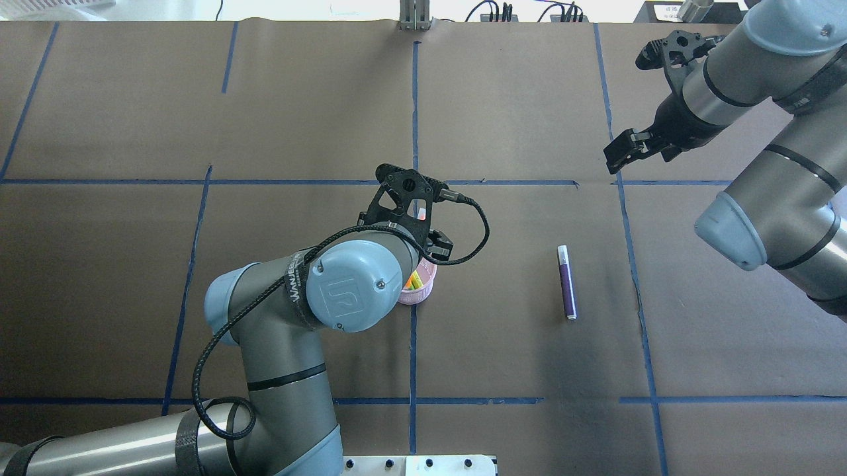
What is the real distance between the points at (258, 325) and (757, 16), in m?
0.538
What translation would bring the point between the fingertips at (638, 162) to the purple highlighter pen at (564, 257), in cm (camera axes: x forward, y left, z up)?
13.1, 7.4, -15.1
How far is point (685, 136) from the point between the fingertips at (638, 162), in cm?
14.6
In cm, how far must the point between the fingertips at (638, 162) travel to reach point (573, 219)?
19.3
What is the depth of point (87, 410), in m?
0.741
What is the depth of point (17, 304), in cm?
79.8
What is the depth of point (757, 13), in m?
0.424
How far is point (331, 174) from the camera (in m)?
0.902
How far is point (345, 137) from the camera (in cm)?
92.9
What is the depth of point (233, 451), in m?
0.416
